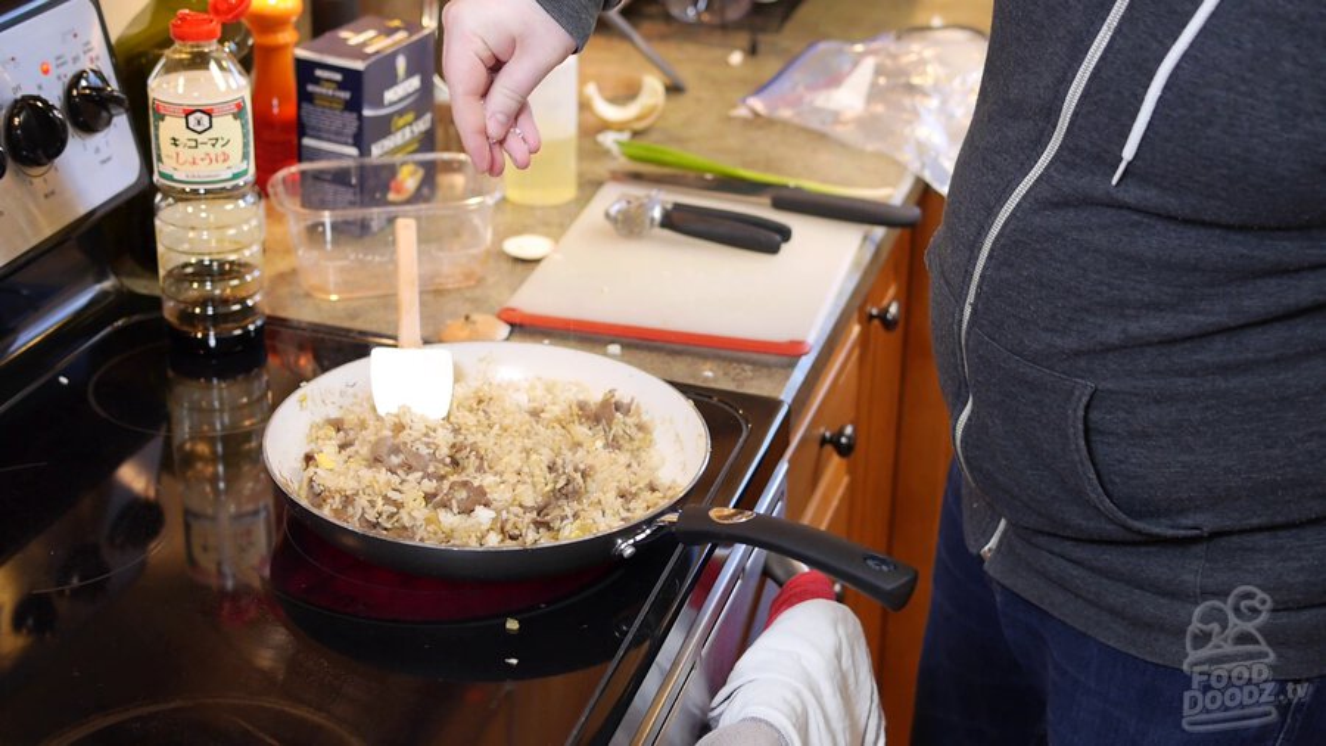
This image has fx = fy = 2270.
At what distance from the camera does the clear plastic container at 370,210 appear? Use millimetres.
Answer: Looks like 1869 millimetres.
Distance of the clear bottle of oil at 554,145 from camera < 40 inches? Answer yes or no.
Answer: No
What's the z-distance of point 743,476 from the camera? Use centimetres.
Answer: That's 158.8 centimetres.
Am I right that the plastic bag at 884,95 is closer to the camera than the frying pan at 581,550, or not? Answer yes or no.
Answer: No
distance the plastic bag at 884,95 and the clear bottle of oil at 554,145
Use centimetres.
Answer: I'd say 45.1 centimetres.
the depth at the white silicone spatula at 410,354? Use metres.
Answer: About 1.614 metres from the camera.
